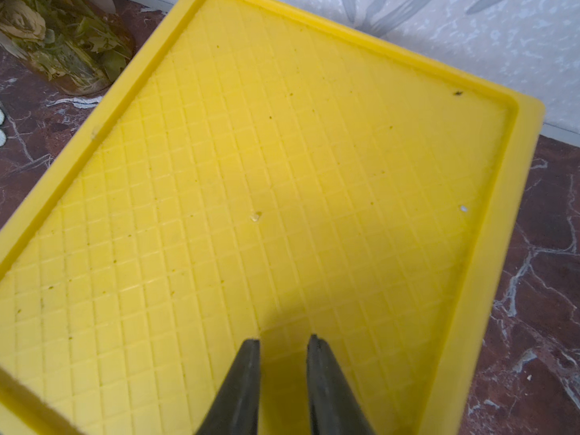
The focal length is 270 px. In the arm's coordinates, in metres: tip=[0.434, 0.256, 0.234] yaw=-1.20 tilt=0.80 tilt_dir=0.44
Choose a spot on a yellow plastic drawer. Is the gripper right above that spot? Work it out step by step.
Yellow plastic drawer: pixel (281, 191)
Going straight down, the gripper lands at: (284, 348)
Error right in the picture ~ -0.003 m
Error up in the picture ~ 0.059 m
Picture right, in the arm's axes = (cos(yaw), sin(yaw)) = (cos(-1.20), sin(-1.20)) = (0.362, -0.932)
Picture up, in the arm's axes = (-sin(yaw), cos(yaw)) = (0.932, 0.362)
Move = error right * picture right + error up * picture up = -0.003 * (0.362, -0.932) + 0.059 * (0.932, 0.362) = (0.054, 0.024) m
New position = tip + move = (0.434, 0.256) + (0.054, 0.024) = (0.488, 0.280) m
Length of the move = sqrt(0.054**2 + 0.024**2) = 0.059 m
Lined up (within 0.02 m)? 0.059 >= 0.02, so no
